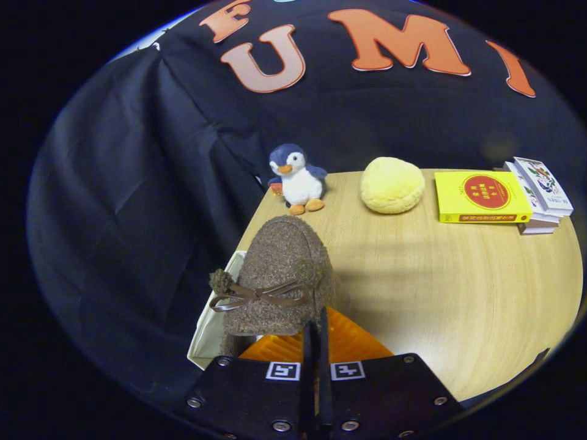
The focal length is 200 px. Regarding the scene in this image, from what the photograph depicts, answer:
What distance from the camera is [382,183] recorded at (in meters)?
0.429

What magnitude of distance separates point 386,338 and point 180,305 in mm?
846

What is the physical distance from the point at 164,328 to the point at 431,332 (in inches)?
37.34

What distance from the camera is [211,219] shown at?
95.6 centimetres

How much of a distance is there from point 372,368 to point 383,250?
1.340ft

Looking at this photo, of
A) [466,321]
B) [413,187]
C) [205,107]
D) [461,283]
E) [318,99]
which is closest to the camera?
[466,321]

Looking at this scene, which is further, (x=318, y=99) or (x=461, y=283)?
(x=318, y=99)

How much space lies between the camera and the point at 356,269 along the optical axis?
0.421 meters

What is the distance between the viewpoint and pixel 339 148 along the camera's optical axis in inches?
26.89

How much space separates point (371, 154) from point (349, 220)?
12.63 inches

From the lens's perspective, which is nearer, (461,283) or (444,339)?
(444,339)

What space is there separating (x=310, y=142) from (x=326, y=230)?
422 mm

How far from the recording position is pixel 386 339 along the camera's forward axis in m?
0.284

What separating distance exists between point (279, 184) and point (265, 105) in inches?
15.50

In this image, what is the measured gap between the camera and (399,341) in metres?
0.269

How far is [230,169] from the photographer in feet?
2.999

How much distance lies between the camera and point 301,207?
599 mm

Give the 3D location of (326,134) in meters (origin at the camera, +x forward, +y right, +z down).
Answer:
(0.658, 0.111, -0.358)

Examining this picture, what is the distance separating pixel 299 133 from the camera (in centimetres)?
71.1

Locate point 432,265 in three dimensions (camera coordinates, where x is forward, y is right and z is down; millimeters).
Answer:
(343, 294, 110)

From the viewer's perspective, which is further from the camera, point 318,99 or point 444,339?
point 318,99

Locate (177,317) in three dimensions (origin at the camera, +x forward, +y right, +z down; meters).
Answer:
(0.693, -0.543, 0.488)

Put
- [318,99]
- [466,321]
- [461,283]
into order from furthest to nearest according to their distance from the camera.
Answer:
[318,99]
[461,283]
[466,321]
